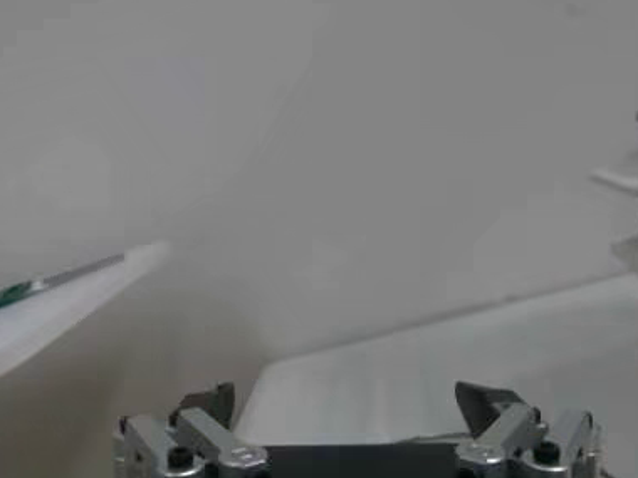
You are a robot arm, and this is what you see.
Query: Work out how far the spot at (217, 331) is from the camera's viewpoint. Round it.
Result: around 74 cm
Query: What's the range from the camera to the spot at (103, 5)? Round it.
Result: around 65 cm
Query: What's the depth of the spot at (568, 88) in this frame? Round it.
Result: around 64 cm
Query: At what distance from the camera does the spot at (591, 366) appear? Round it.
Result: around 50 cm
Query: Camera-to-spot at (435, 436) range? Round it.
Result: around 47 cm
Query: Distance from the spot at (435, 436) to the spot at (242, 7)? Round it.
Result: around 50 cm
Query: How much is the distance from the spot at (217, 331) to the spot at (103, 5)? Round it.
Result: around 42 cm
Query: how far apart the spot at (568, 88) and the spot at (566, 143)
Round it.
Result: around 6 cm
